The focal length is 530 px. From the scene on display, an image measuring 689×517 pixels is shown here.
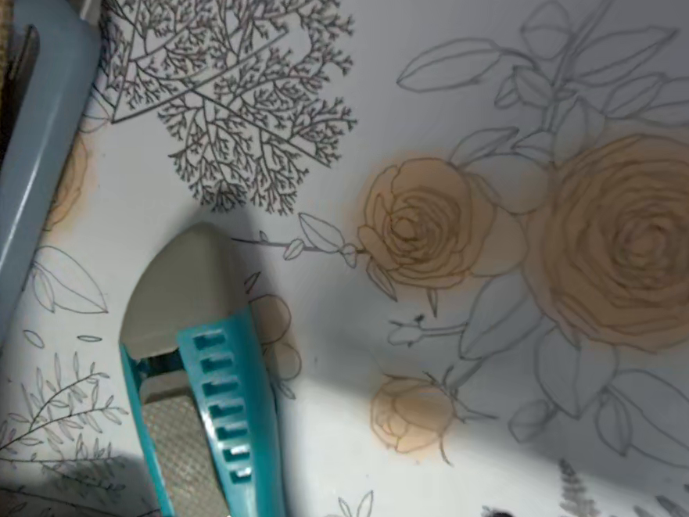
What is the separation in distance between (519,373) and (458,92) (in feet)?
0.18

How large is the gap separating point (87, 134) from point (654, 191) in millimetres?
128

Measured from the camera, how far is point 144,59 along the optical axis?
123mm

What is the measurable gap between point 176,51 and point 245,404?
0.255 feet

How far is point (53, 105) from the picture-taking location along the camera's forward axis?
12.0 cm

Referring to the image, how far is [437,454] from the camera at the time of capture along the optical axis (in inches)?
4.73

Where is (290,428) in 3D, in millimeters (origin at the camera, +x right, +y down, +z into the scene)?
(-13, 39, 129)

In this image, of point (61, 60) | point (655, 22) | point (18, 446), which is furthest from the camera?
point (18, 446)

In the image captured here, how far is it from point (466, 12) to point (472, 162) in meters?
0.03

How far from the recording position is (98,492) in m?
0.15

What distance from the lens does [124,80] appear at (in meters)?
0.12

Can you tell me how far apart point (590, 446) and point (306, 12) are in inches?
4.08

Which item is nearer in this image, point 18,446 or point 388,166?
point 388,166

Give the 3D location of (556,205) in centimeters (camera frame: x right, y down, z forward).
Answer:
(4.2, -1.0, 10.5)

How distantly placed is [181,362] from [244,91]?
60 mm

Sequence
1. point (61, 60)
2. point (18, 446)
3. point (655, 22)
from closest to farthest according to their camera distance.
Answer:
point (655, 22) → point (61, 60) → point (18, 446)

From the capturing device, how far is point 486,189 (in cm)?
10.8

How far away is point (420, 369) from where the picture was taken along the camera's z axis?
11.8 cm

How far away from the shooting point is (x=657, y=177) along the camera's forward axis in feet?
0.33

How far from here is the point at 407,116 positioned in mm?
110

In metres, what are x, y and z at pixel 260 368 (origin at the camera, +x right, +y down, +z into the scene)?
(-0.019, 0.023, 0.120)

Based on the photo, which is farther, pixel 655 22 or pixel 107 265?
pixel 107 265
